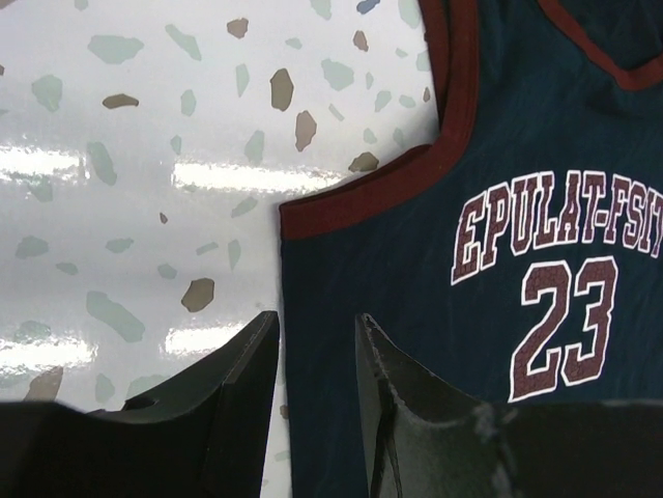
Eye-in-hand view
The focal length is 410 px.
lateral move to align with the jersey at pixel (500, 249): right: 0.12m
